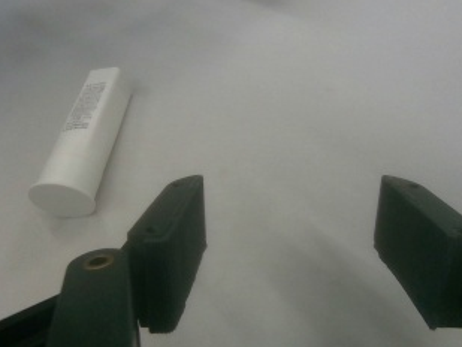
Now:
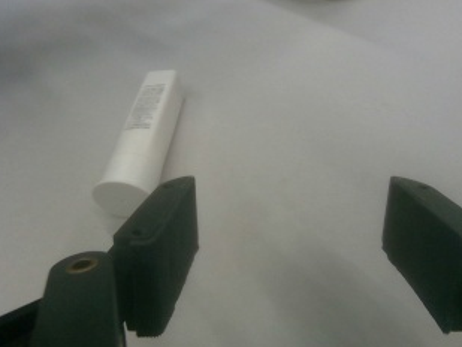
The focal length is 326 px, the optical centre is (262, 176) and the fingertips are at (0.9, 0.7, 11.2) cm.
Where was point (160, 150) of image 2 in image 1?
[101, 150]
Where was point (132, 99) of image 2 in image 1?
[72, 99]
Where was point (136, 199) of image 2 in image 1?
[76, 201]
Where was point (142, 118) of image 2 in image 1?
[81, 118]
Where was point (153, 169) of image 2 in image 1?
[91, 170]
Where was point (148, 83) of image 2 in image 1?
[90, 81]
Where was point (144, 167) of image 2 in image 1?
[82, 168]
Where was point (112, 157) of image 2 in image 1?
[50, 158]
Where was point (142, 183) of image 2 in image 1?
[80, 184]
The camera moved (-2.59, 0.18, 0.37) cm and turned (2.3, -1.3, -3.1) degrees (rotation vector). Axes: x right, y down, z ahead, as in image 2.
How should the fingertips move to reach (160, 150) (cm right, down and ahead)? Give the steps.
In image 1: (101, 150)
Lens distortion: small
Corrected for the turn = (101, 150) rotated by (-2.3, 1.3, 3.1) degrees = (112, 155)
Disparity in x = 112 - 160 = -48 px
Pixels from centre = 112 - 262 = -150 px
Depth = (focal length × move right - pixels from centre × move ahead) / disparity = (326 × (-2.59) - (-150) × 0.37) / (-48) = (-844.34 - (-55.5)) / (-48) = -788.84 / (-48) = 16.4 cm
Right of the camera = (x - centre x) × depth / focal length = (160 - 262) × 16.4 / 326 = -5.1 cm
Down from the camera = (y - centre y) × depth / focal length = (150 - 176) × 16.4 / 326 = -1.3 cm
From the fingertips = (right, down, depth) - fingertips = (-5.1, -1.3, 16.4) - (0.9, 0.7, 11.2) = (-6.0, -2.0, 5.2) cm
Is that point where the fingertips would close? no
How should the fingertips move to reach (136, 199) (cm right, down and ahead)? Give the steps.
In image 1: (76, 201)
Lens distortion: small
Corrected for the turn = (76, 201) rotated by (-2.3, 1.3, 3.1) degrees = (84, 204)
Disparity in x = 84 - 136 = -52 px
Pixels from centre = 84 - 262 = -178 px
Depth = (focal length × move right - pixels from centre × move ahead) / disparity = (326 × (-2.59) - (-178) × 0.37) / (-52) = (-844.34 - (-65.86)) / (-52) = -778.48 / (-52) = 15.0 cm
Right of the camera = (x - centre x) × depth / focal length = (136 - 262) × 15.0 / 326 = -5.8 cm
Down from the camera = (y - centre y) × depth / focal length = (199 - 176) × 15.0 / 326 = 1.1 cm
From the fingertips = (right, down, depth) - fingertips = (-5.8, 1.1, 15.0) - (0.9, 0.7, 11.2) = (-6.7, 0.4, 3.8) cm
Is that point where the fingertips would close? no
